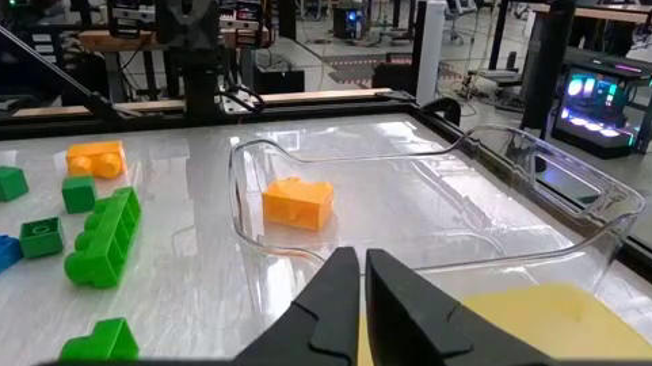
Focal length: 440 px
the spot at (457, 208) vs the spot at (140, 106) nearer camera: The spot at (457, 208).
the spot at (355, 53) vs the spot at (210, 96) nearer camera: The spot at (210, 96).
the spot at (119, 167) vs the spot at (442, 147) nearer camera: The spot at (119, 167).
